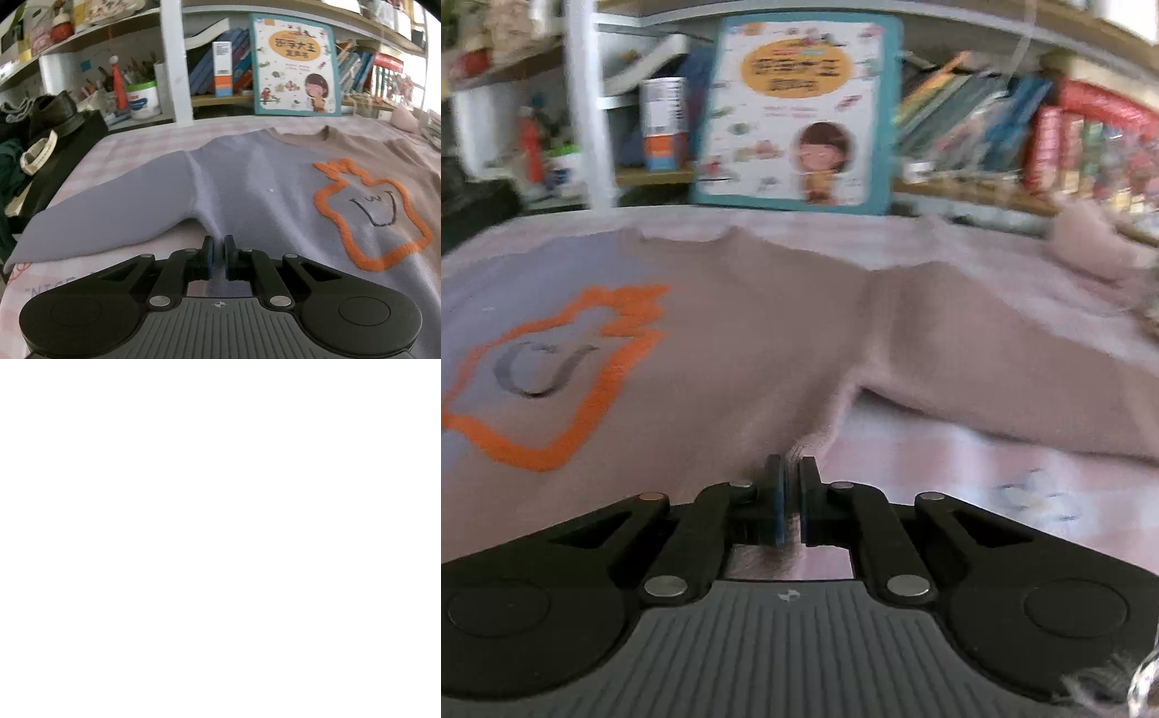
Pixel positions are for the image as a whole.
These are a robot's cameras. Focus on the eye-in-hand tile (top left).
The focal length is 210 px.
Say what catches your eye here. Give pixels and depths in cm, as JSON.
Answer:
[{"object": "two-tone sweatshirt", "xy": [248, 180], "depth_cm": 22.2}, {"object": "large picture book", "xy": [295, 66], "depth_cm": 42.5}, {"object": "shoe", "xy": [55, 113], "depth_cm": 30.3}]

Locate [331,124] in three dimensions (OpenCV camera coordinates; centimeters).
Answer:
(25.8, -15.5, 41.4)

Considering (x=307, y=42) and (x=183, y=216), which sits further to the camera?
(x=307, y=42)

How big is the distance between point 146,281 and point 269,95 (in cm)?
48.1

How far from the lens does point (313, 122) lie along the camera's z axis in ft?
1.379

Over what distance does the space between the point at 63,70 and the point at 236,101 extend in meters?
0.598

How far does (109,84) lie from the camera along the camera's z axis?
52.1 cm

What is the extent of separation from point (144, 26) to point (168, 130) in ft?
1.386

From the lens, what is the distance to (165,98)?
493 mm

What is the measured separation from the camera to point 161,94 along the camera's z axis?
1.595 ft

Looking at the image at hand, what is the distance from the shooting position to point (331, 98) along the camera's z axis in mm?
448

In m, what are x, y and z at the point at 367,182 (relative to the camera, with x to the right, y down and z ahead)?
(0.195, -0.012, 0.224)

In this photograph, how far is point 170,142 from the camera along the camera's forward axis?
1.194 ft

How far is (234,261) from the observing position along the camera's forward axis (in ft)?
0.313

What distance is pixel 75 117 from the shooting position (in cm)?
34.0

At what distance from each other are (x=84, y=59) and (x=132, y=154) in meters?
0.599

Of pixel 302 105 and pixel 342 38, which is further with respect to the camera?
pixel 342 38

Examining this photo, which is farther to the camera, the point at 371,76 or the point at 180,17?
the point at 371,76
